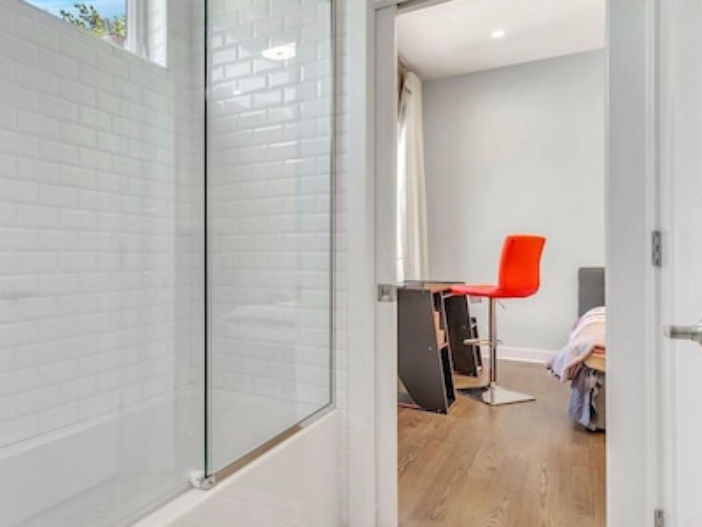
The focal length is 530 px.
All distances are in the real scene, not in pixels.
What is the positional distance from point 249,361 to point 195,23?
1.21 m

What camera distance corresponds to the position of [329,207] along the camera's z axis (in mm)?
2054

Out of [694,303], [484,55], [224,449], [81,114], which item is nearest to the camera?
[694,303]

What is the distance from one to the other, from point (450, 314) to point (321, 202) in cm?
268

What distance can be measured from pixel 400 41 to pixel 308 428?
3591mm

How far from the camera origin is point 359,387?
199 cm

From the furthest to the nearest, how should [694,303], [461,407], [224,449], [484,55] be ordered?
[484,55], [461,407], [224,449], [694,303]

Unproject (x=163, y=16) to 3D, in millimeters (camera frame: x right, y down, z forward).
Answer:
(-714, -936, 1955)

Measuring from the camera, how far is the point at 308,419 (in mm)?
1899

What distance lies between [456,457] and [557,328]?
2.74 m

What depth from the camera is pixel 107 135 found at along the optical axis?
1954mm

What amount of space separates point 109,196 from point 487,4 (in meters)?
3.12

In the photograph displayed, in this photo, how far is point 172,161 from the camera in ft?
6.96

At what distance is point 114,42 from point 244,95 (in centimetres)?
55

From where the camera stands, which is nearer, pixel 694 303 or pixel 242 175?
pixel 694 303

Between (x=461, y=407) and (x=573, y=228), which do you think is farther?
(x=573, y=228)

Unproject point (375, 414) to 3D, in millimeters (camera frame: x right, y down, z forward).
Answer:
(83, 565, 2015)

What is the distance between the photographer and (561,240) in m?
5.12

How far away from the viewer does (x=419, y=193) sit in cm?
528

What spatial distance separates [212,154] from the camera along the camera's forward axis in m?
1.84

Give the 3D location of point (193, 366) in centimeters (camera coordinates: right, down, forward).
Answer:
(-58, 38, 188)

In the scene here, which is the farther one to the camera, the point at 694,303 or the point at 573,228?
the point at 573,228

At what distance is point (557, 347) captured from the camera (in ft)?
16.7
